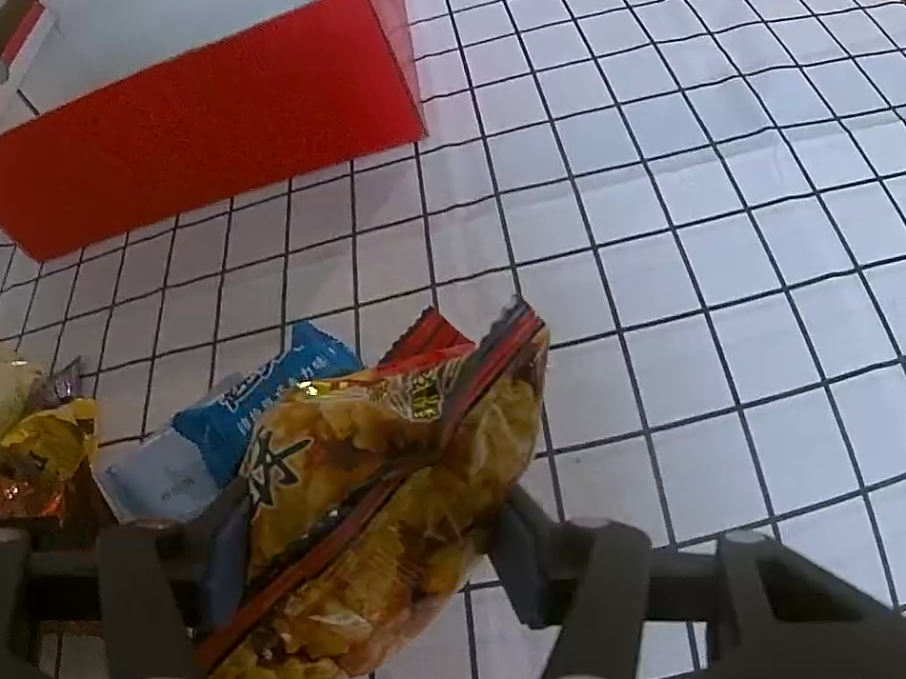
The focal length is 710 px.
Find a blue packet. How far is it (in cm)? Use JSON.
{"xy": [218, 428], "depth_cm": 27.4}
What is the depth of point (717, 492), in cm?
23.2
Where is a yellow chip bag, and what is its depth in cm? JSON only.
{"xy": [382, 475], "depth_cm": 12.3}
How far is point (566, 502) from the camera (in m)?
0.25
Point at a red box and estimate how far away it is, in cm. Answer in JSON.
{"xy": [234, 53], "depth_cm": 32.4}
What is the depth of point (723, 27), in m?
0.37
